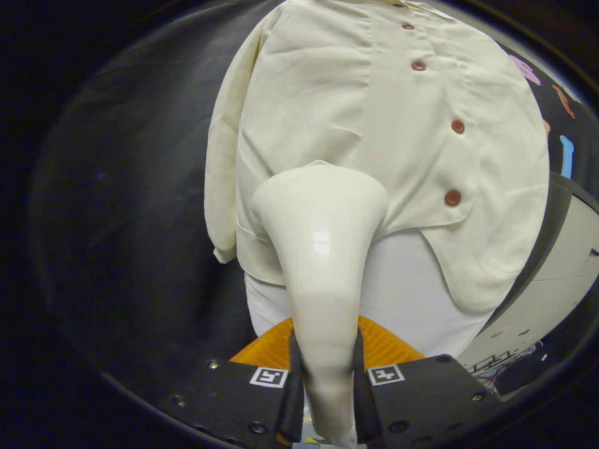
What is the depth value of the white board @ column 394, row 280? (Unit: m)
0.169 m
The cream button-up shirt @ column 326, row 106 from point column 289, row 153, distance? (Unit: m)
0.056 m
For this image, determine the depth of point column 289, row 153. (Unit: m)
0.153 m
